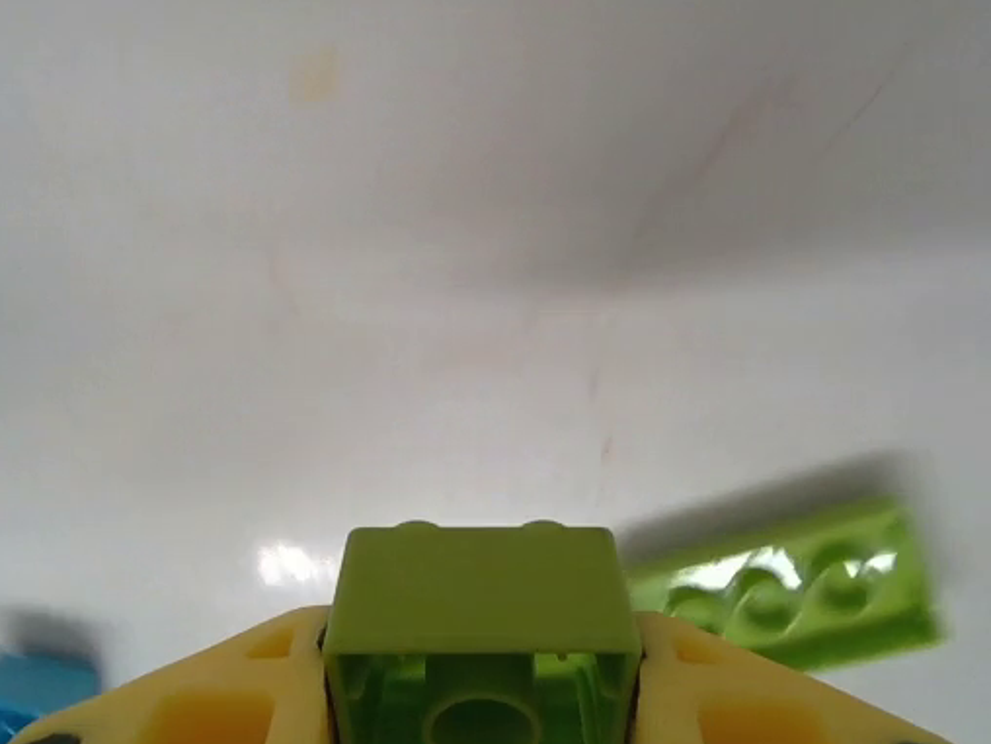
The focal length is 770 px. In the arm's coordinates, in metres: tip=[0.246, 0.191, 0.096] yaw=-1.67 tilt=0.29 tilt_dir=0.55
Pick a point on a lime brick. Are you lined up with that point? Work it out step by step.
Lime brick: at (480, 637)
Where the gripper would land: (483, 657)
Error right in the image ≈ 0.003 m
Error up in the image ≈ 0.014 m
Image right, in the arm's axes = (cos(yaw), sin(yaw)) = (cos(-1.67), sin(-1.67)) = (-0.099, -0.995)
Image up, in the arm's axes = (-sin(yaw), cos(yaw)) = (0.995, -0.099)
Move = error right × image right + error up × image up = 0.003 × (-0.099, -0.995) + 0.014 × (0.995, -0.099) = (0.014, -0.004) m
New position = tip + move = (0.246, 0.191) + (0.014, -0.004) = (0.260, 0.187) m
Length of the move = √(0.014² + (-0.004)²) = 0.015 m
Lined up (within 0.02 m)? 0.015 < 0.02, so yes
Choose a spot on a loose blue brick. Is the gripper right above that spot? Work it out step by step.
Loose blue brick: at (18, 696)
Where the gripper would land: (483, 657)
Error right in the image ≈ -0.136 m
Error up in the image ≈ -0.075 m
Image right, in the arm's axes = (cos(yaw), sin(yaw)) = (cos(-1.67), sin(-1.67)) = (-0.099, -0.995)
Image up, in the arm's axes = (-sin(yaw), cos(yaw)) = (0.995, -0.099)
Move = error right × image right + error up × image up = -0.136 × (-0.099, -0.995) + (-0.075) × (0.995, -0.099) = (-0.061, 0.143) m
New position = tip + move = (0.246, 0.191) + (-0.061, 0.143) = (0.185, 0.334) m
Length of the move = √((-0.061)² + 0.143²) = 0.155 m
Lined up (within 0.02 m)? 0.155 ≥ 0.02, so no
